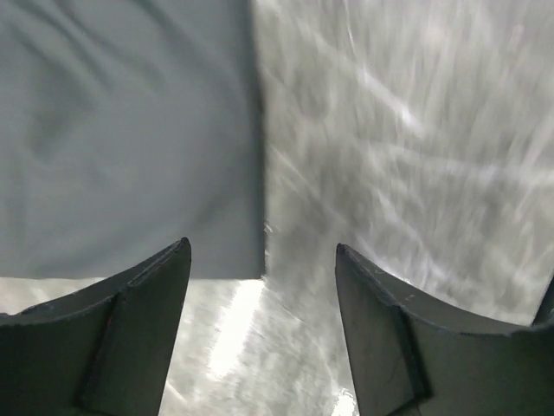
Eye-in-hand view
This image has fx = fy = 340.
distance camera the spot at [493, 65]
[centimetres] Answer: roughly 21.8 cm
distance camera the spot at [52, 119]
[centimetres] Answer: roughly 27.5 cm
distance camera the spot at [363, 247]
[centimetres] Answer: roughly 22.8 cm
distance camera the shirt located at [131, 130]
[centimetres] Answer: roughly 26.2 cm
distance camera the spot at [58, 357]
[centimetres] Answer: roughly 6.0 cm
